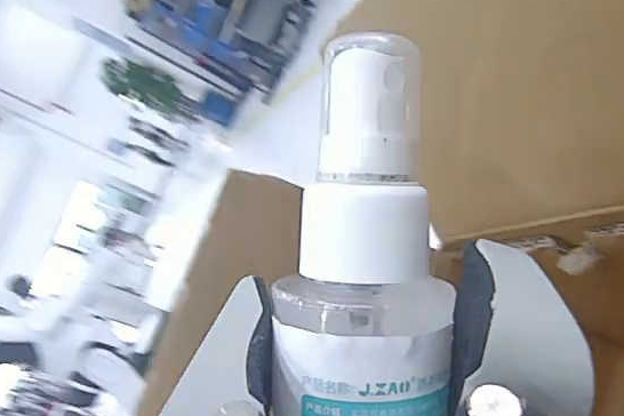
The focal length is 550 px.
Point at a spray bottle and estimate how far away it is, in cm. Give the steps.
Location: (362, 322)
Opposite edges: (274, 342), (450, 342)
Size in the image = 450 - 274 = 176 px
Actual size ≈ 3.4 cm
Distance from the camera = focal length * actual size / size in the image = 550 * 3.4 / 176 = 10.6 cm
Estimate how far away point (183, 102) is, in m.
5.862
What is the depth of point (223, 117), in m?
5.904
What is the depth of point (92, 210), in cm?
640.5
